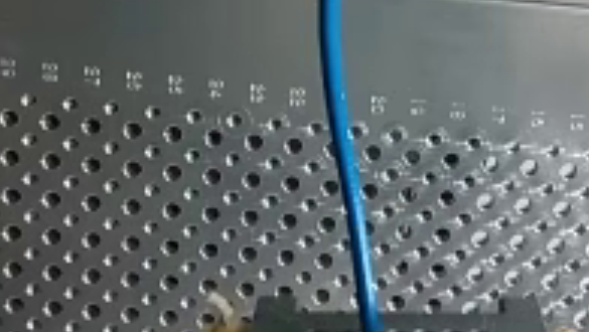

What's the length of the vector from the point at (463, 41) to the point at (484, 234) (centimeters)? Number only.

10.1

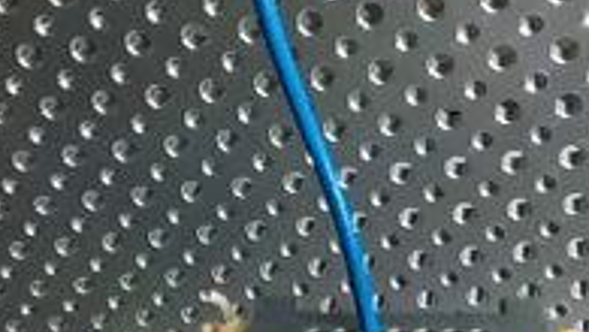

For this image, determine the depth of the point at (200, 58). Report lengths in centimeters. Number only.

31.6

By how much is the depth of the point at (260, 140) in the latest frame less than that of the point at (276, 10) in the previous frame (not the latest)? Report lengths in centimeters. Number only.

11.5

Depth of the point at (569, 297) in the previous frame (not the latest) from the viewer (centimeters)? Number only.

46.7

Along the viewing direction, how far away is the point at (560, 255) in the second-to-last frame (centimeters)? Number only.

46.0

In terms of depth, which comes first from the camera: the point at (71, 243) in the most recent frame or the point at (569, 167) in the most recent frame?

point at (569, 167) in the most recent frame

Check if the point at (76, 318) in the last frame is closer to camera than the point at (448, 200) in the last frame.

no

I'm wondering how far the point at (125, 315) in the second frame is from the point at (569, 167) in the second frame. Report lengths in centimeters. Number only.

19.4

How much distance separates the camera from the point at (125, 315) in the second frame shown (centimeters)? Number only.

38.8

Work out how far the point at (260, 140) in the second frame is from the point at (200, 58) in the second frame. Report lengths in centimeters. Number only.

3.6

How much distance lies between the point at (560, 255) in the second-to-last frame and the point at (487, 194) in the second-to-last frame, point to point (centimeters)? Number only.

5.0

